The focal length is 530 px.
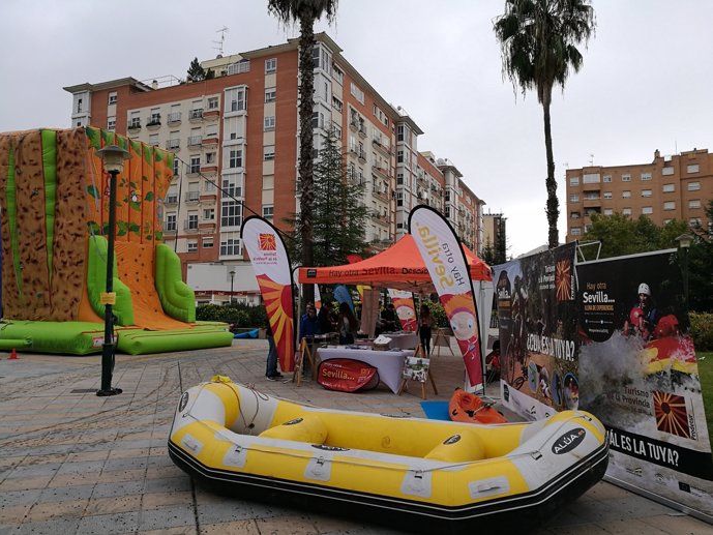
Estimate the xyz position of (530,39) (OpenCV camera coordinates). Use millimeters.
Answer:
(6289, -8237, 19241)

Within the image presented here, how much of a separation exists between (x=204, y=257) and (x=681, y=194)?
6844 cm

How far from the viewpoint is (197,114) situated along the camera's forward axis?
4736 centimetres

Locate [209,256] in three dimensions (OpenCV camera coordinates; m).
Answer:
(-12.61, -0.98, 45.61)

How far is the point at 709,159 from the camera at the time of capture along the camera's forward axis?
75927 millimetres

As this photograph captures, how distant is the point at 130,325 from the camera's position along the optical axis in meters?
16.3

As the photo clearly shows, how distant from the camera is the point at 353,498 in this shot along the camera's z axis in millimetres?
3674

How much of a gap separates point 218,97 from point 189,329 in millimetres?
34497

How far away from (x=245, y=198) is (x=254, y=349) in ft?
95.0

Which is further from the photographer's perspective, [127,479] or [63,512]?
[127,479]

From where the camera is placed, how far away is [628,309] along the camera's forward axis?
4.62 meters

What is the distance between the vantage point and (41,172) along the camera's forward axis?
16.6 meters

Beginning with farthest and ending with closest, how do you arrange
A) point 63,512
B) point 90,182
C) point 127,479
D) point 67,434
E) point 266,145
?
1. point 266,145
2. point 90,182
3. point 67,434
4. point 127,479
5. point 63,512

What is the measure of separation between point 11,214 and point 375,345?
44.6 feet

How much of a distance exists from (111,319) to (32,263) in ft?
32.0

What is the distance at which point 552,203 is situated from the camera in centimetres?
2009

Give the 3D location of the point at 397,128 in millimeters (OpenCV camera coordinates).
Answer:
(4498, -15079, 57817)

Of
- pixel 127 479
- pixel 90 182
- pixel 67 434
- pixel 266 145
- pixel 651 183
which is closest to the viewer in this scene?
pixel 127 479

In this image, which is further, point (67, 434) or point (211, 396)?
point (67, 434)

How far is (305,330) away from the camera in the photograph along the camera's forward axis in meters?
11.0

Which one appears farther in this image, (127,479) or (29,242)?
(29,242)

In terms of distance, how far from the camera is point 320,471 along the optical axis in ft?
12.5

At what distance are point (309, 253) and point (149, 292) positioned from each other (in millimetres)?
7830
